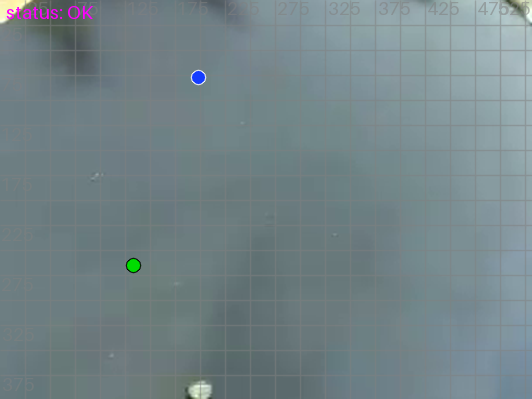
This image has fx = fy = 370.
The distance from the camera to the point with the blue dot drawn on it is 6.5 inches.
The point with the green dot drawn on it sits 5.0 inches from the camera.
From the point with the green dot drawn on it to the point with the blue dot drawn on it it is 3.6 inches.
